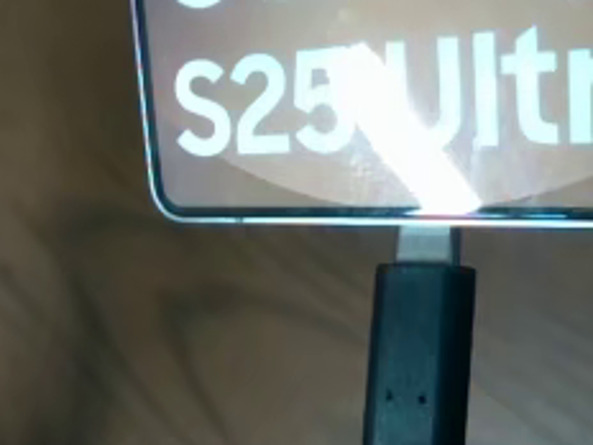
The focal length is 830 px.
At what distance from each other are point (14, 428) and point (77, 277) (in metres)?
0.083

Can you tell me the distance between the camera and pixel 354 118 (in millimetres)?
96

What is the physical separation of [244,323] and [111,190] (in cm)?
10.9

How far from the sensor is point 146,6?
0.108 m

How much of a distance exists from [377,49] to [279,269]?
0.870 ft

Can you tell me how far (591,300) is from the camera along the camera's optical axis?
0.918 feet

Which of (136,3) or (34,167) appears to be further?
(34,167)

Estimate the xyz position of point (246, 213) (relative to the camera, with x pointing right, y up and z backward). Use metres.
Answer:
(-0.006, 0.001, -0.106)

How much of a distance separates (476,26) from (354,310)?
0.250m

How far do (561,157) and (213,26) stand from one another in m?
0.045

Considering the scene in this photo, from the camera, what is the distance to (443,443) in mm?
89

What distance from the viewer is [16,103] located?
1.563 feet

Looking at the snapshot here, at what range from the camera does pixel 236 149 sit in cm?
10.4

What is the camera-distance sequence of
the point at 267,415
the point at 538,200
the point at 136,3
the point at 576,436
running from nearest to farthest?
the point at 538,200 < the point at 136,3 < the point at 576,436 < the point at 267,415

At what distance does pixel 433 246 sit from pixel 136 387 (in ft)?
1.019

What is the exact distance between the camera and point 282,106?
0.100 metres

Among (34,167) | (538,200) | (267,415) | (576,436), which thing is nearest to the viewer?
(538,200)

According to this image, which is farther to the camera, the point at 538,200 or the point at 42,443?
the point at 42,443

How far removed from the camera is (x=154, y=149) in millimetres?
111

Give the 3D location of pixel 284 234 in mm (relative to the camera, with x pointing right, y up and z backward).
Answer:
(-4, -5, -358)

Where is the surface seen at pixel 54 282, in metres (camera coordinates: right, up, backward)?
(-0.120, -0.030, -0.430)

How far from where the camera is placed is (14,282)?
17.61 inches

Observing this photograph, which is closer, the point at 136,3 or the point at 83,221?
the point at 136,3
